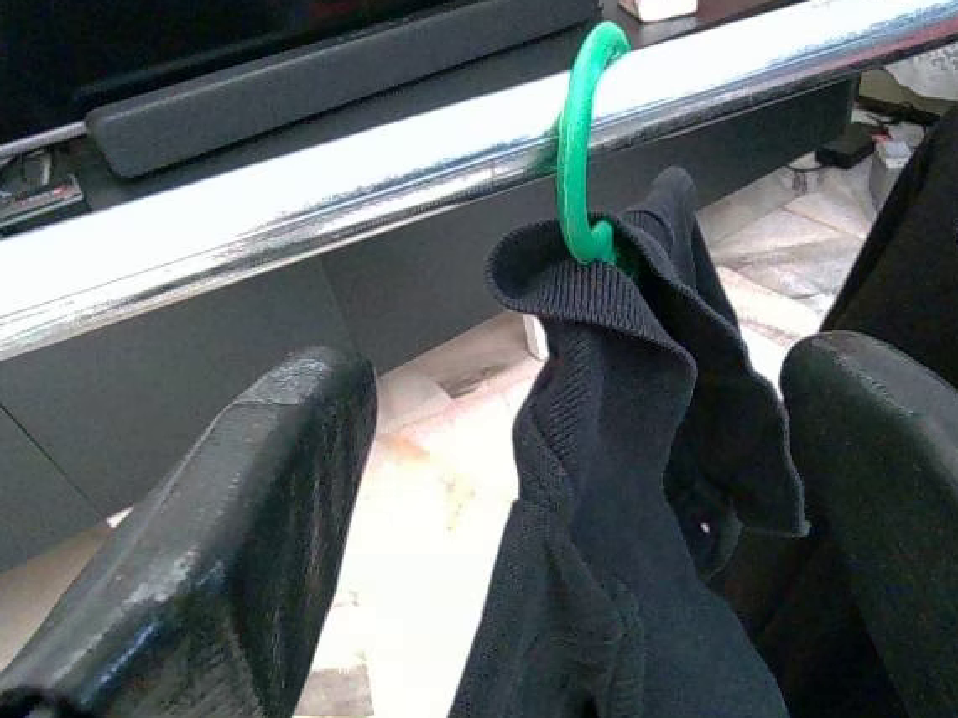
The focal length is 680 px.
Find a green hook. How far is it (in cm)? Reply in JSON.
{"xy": [584, 136], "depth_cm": 13.0}
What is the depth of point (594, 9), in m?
1.04
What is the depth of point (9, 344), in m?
0.13
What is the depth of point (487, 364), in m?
1.20
